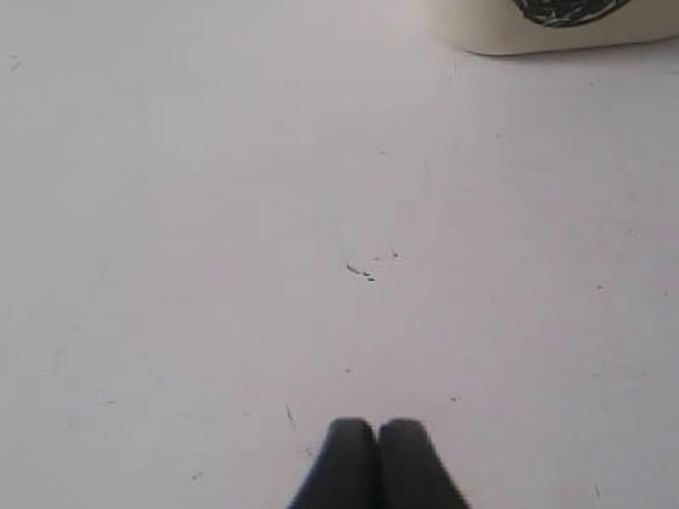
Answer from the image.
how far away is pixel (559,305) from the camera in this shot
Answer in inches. 11.8 in.
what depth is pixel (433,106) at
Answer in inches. 15.7 in.
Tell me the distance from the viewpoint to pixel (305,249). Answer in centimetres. 33.1 cm.
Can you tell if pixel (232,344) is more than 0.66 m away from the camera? No.
